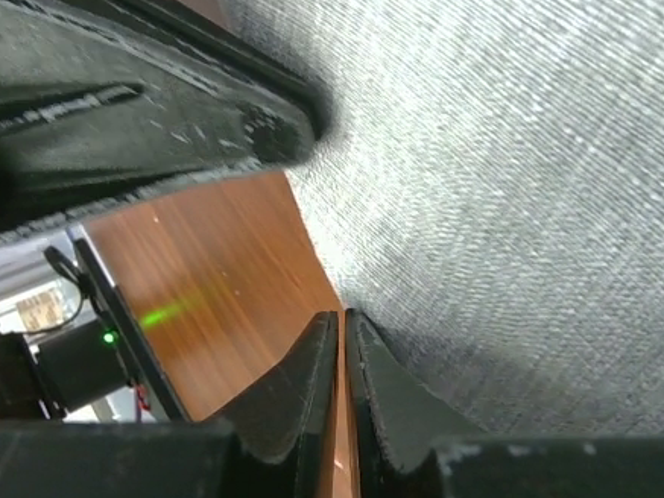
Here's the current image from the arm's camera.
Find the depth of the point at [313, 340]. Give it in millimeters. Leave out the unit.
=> 118
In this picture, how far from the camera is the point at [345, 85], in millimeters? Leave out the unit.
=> 118
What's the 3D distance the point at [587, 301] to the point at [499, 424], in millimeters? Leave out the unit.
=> 42
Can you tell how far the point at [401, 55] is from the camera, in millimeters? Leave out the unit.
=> 102
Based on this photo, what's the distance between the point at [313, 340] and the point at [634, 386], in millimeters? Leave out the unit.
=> 57
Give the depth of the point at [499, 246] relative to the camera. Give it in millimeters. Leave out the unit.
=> 100
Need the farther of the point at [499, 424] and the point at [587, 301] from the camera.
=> point at [499, 424]
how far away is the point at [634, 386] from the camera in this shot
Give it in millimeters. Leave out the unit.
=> 87
